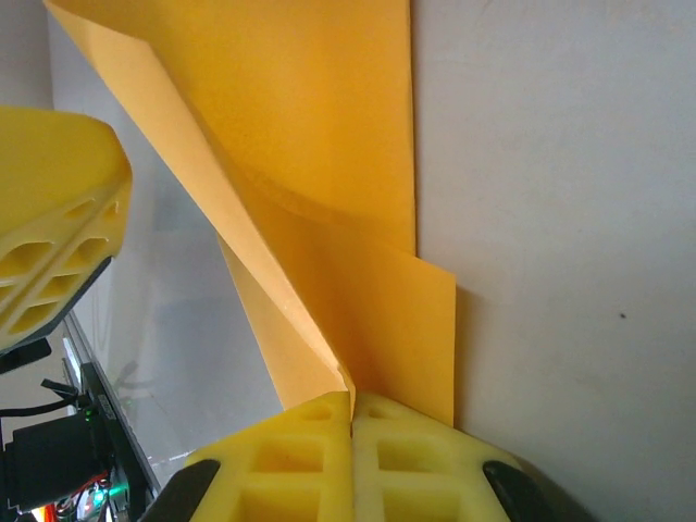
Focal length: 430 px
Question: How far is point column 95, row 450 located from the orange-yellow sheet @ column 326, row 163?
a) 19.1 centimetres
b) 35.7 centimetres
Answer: b)

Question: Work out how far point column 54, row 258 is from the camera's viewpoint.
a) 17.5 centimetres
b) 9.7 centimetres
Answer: b)

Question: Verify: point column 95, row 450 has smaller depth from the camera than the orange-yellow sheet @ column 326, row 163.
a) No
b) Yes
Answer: a)

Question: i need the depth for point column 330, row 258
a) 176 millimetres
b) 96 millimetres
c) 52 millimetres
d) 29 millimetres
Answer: b)

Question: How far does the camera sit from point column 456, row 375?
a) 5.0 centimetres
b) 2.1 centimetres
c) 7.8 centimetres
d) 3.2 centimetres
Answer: c)

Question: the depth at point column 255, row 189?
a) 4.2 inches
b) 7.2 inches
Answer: a)

